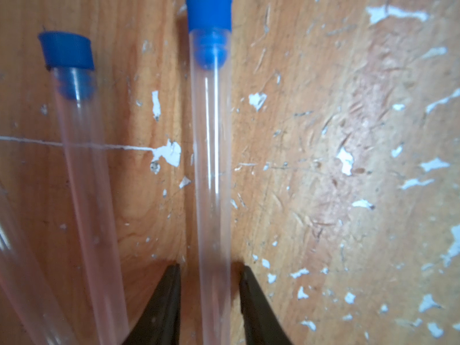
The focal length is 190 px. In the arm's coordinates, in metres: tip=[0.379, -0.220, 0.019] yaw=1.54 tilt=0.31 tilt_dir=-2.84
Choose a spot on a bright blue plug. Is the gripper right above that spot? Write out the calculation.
Bright blue plug: at (210, 17)
Where the gripper would land: (212, 276)
Offset right in the image ≈ 0.000 m
Offset up in the image ≈ 0.103 m
Image right, in the arm's axes = (cos(yaw), sin(yaw)) = (cos(1.54), sin(1.54)) = (0.031, 1.000)
Image up, in the arm's axes = (-sin(yaw), cos(yaw)) = (-1.000, 0.031)
Move = offset right × image right + offset up × image up = 0.000 × (0.031, 1.000) + 0.103 × (-1.000, 0.031) = (-0.103, 0.003) m
New position = tip + move = (0.379, -0.220) + (-0.103, 0.003) = (0.276, -0.217) m
Distance to move = √((-0.103)² + 0.003²) = 0.103 m
Lined up (within 0.02 m)? 0.103 ≥ 0.02, so no
